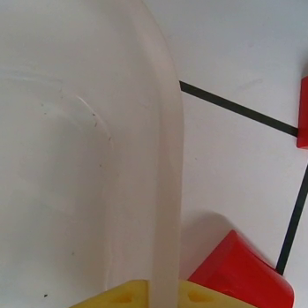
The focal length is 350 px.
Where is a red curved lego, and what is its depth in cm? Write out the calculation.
Location: (242, 274)
Endpoints: (210, 254), (292, 288)
Size in pixels = sqrt((292 - 210)^2 + (288 - 254)^2) = 89 px
Actual size ≈ 3.4 cm
Distance = focal length * actual size / size in pixels = 350 * 3.4 / 89 = 13.4 cm
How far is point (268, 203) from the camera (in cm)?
14.6
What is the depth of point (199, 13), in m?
0.15
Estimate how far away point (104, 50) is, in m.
0.14
